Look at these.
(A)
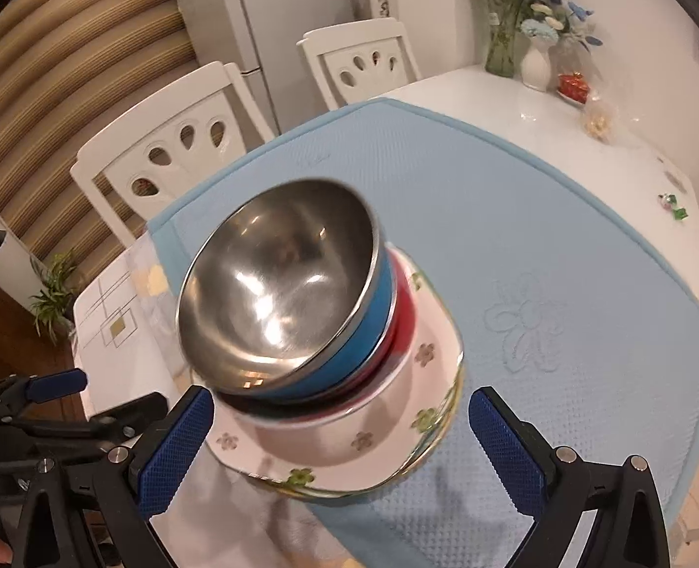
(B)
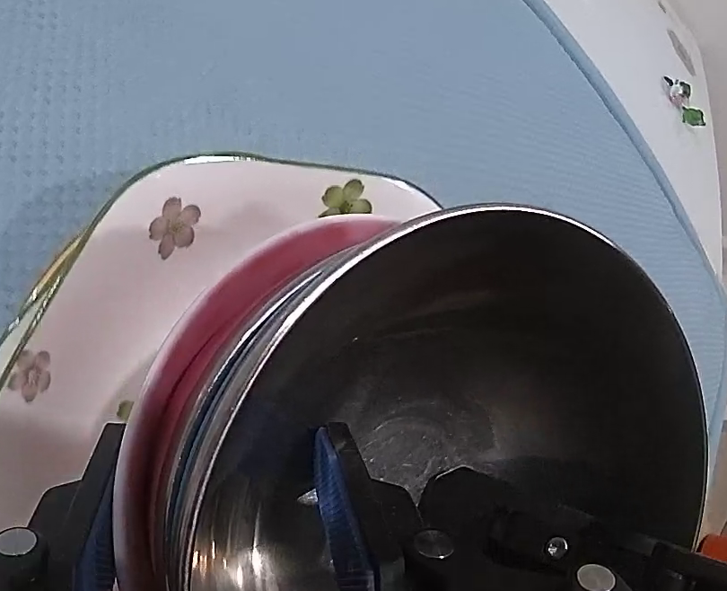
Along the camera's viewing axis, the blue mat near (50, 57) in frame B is 0.171 m out.
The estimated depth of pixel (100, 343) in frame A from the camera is 0.297 m.
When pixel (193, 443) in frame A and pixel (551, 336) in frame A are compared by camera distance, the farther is pixel (551, 336) in frame A.
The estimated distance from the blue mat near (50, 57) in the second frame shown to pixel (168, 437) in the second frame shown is 0.163 m.
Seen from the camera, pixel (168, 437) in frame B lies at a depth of 0.091 m.
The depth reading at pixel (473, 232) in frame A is 0.300 m.
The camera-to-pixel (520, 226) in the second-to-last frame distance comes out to 0.300 m.
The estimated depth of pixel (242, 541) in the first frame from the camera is 0.164 m.
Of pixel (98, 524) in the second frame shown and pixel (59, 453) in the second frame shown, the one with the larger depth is pixel (59, 453) in the second frame shown.
